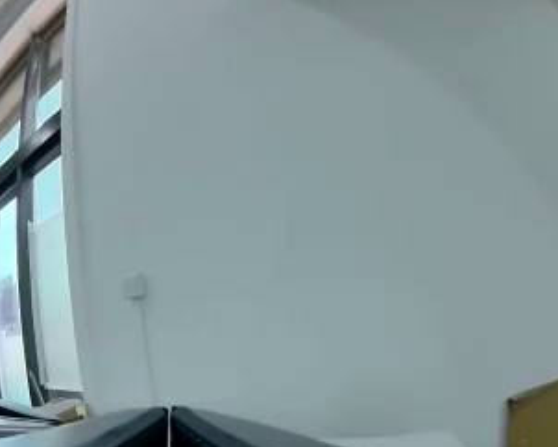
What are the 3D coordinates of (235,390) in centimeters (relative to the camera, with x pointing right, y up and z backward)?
(-10.1, -48.7, -72.7)

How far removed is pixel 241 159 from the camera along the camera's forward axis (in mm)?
891

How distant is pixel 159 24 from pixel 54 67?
6.532 ft

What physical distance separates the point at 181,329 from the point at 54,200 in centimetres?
162.4

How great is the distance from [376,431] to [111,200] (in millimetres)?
1190

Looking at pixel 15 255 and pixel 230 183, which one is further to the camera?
pixel 15 255

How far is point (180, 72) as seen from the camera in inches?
40.95

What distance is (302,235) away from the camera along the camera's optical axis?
799 mm

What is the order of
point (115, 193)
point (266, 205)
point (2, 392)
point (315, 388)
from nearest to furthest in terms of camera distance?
point (315, 388) → point (266, 205) → point (115, 193) → point (2, 392)

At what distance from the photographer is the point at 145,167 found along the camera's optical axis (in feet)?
3.211

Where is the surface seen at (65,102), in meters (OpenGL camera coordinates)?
(-1.127, 0.754, -1.239)

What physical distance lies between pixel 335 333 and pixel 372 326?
95mm

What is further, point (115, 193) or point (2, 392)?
point (2, 392)

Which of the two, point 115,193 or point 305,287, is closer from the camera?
point 305,287

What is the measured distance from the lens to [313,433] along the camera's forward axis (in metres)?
0.656

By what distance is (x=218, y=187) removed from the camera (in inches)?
34.96

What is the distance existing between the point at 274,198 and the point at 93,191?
795mm

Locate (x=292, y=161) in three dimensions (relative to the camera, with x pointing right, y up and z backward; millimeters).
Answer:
(43, 180, -852)

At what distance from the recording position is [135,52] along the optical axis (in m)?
1.154

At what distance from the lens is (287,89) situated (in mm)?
911

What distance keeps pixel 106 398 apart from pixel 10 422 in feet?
3.360

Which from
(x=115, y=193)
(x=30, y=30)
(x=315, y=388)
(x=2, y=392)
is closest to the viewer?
(x=315, y=388)

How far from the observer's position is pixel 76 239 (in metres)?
0.994
